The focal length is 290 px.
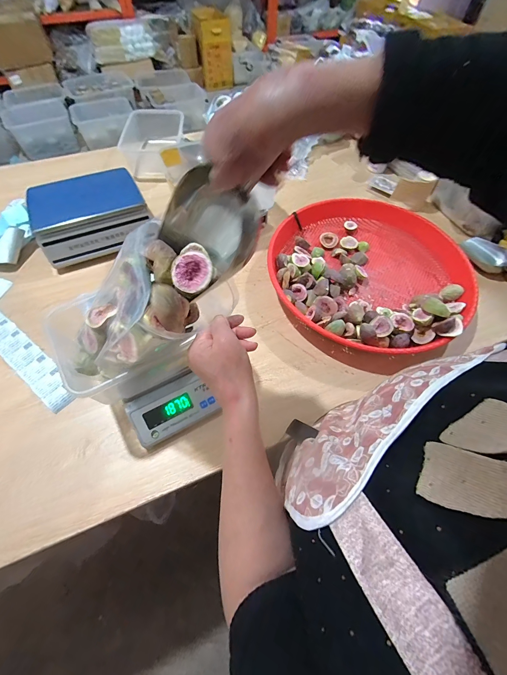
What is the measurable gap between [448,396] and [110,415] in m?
0.57

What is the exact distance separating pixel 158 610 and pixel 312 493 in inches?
47.35

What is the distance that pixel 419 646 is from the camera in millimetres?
125

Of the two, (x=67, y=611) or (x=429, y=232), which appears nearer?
(x=429, y=232)

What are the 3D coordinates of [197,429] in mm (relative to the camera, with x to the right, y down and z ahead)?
(-108, 179, 563)

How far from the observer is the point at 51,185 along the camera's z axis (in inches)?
30.05

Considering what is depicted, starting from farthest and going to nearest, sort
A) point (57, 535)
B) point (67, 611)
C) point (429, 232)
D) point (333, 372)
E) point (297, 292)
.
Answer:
point (67, 611)
point (429, 232)
point (297, 292)
point (333, 372)
point (57, 535)

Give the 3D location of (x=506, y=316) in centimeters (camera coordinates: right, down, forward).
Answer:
(62.4, -5.3, 71.5)

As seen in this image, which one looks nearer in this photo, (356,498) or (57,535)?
(356,498)

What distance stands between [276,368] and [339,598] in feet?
1.59

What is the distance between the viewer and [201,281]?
319mm

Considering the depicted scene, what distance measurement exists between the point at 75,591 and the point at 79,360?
0.98 meters

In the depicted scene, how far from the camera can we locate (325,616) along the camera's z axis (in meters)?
0.17

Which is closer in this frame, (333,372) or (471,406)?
(471,406)

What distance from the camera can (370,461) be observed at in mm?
205

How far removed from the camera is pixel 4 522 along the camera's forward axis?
478mm

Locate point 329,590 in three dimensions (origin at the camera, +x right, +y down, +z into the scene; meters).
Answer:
(0.046, 0.151, 0.173)

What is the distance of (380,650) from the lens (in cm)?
13.6

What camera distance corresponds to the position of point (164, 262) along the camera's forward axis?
1.125ft

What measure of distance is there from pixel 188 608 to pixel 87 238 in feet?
4.14

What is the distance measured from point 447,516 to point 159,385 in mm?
486

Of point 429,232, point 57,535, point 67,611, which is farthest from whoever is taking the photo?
point 67,611

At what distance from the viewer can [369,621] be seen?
0.481 feet
